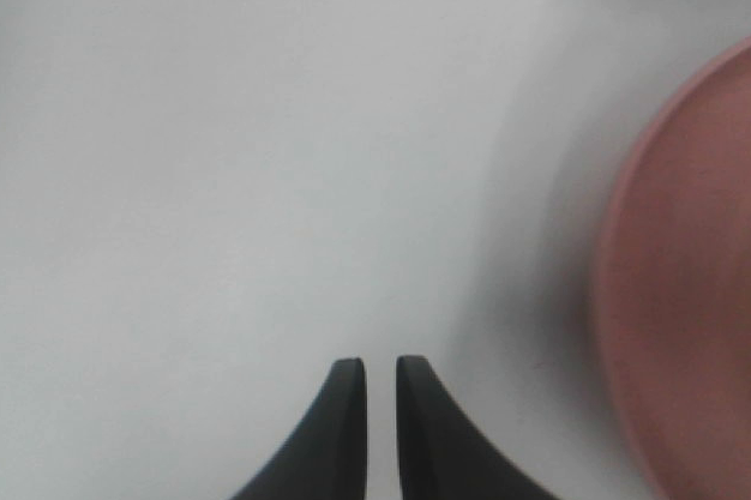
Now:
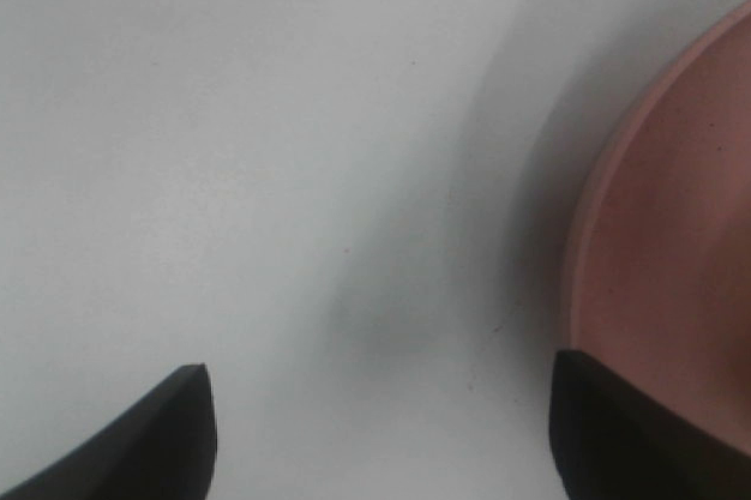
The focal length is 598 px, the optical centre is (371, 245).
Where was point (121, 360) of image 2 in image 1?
[165, 424]
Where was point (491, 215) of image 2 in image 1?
[495, 267]
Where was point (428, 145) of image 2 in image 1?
[433, 210]
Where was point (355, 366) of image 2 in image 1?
[382, 417]
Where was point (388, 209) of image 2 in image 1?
[401, 268]
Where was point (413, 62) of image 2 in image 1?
[414, 141]
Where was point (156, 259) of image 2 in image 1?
[197, 327]
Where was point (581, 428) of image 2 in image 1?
on the gripper
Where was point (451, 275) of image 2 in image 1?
[464, 324]
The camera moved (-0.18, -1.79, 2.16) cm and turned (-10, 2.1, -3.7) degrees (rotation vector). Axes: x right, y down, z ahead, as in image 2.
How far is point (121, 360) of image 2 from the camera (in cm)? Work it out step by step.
Match in image 1: (165, 424)
Lens distortion: small
Without the rotation = (165, 424) rotated by (10, -2.1, 3.7) degrees = (140, 303)
Shift in y = 303 - 360 = -57 px
Pixels from centre = 303 - 245 = 58 px
Depth = (focal length · move down - pixels from centre · move ahead) / shift = (598 · (-1.79) - 58 · 2.16) / (-57) = (-1070.42 - 125.28) / (-57) = -1195.7 / (-57) = 21.0 cm
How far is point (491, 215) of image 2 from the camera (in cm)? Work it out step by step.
Match in image 1: (495, 267)
Lens distortion: small
Without the rotation = (495, 267) rotated by (10, -2.1, 3.7) degrees = (475, 170)
Shift in y = 170 - 215 = -45 px
Pixels from centre = 170 - 245 = -75 px
Depth = (focal length · move down - pixels from centre · move ahead) / shift = (598 · (-1.79) - (-75) · 2.16) / (-45) = (-1070.42 - (-162)) / (-45) = -908.42 / (-45) = 20.2 cm
